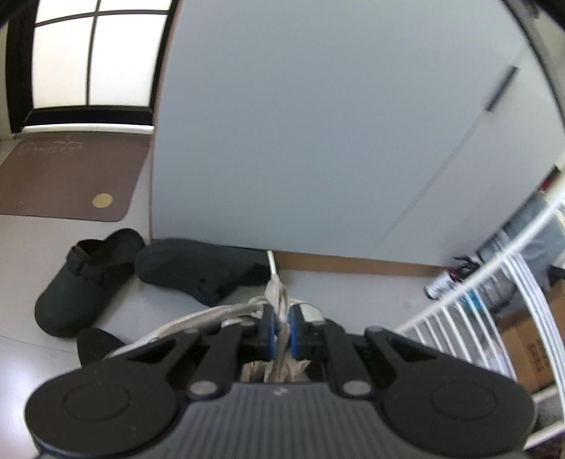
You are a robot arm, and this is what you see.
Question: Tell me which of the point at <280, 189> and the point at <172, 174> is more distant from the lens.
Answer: the point at <280, 189>

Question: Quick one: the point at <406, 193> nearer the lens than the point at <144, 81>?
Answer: yes

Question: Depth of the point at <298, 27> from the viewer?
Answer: around 212 millimetres

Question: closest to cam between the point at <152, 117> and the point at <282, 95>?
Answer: the point at <282, 95>

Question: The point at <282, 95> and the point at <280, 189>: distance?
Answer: around 160 millimetres

